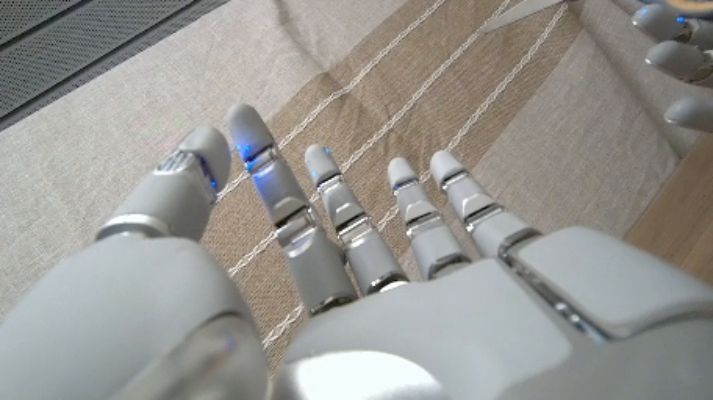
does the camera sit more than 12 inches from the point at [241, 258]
yes
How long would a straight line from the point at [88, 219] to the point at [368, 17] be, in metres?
0.613
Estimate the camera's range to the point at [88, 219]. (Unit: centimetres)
53.3
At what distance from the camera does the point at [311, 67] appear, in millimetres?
660
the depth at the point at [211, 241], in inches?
21.1
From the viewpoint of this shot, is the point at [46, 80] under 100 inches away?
yes
